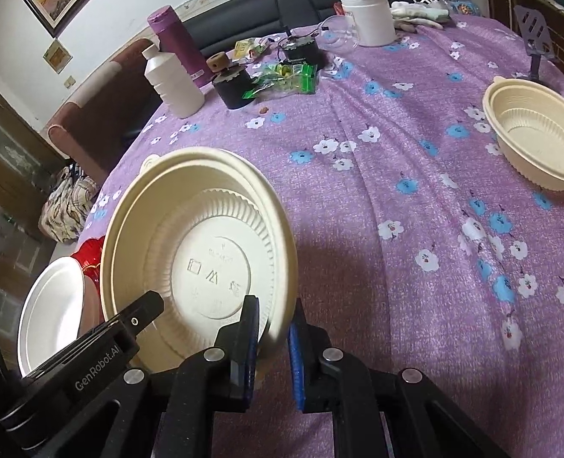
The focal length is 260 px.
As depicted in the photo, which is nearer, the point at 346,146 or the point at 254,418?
the point at 254,418

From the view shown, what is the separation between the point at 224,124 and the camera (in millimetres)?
369

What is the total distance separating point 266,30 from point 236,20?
0.613 ft

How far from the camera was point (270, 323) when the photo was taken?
0.100 m

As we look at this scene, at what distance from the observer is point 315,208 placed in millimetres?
236

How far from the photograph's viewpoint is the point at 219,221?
173 mm

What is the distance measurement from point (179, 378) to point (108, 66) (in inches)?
69.78

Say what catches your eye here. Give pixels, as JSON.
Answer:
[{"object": "spatula", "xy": [536, 36]}, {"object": "smaller cream bowl", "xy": [544, 143]}]

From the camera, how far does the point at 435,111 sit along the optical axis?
244 mm

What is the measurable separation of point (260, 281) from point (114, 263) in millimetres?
109

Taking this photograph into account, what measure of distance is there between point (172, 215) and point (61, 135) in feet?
4.440

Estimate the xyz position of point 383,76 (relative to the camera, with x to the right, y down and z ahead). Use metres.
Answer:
(0.145, -0.216, 0.306)

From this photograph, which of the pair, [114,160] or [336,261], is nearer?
[336,261]

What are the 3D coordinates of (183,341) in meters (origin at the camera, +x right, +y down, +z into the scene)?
(-0.069, 0.080, 0.165)

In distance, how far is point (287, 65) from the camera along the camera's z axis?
37.4 centimetres

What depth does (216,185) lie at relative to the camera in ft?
0.527

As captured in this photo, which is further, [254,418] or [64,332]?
[64,332]

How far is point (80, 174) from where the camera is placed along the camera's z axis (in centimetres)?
133.2
